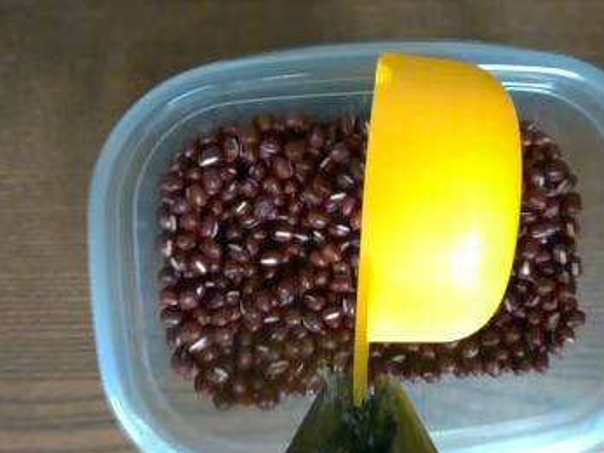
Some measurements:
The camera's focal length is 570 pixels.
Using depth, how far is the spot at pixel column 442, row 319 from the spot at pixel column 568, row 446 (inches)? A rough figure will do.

3 in

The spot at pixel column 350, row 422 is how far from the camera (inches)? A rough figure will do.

3 in

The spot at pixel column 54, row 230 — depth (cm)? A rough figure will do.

23 cm

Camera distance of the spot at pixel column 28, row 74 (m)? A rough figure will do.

0.23 m

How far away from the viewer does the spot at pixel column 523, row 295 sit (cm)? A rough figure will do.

19 cm

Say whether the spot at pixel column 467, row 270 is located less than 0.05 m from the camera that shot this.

nope

